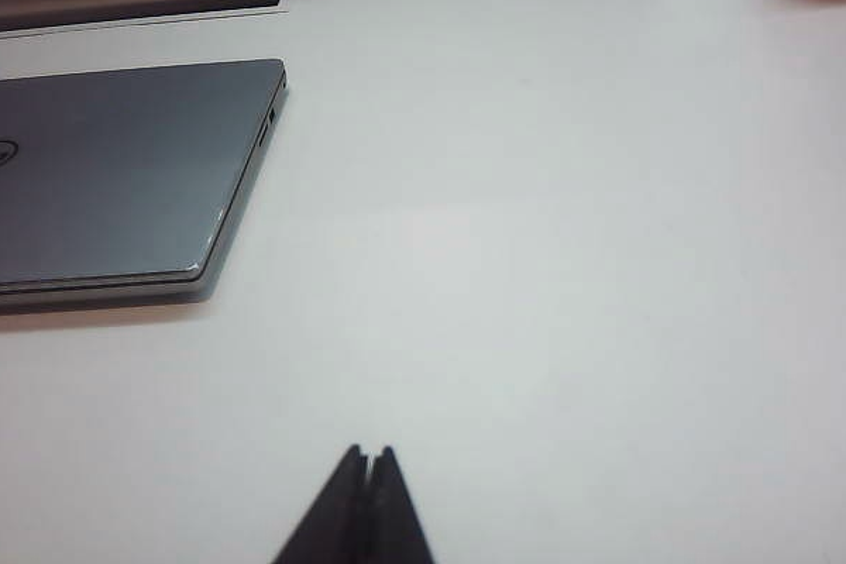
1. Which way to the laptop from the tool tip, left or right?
left
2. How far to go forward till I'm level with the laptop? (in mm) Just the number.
248
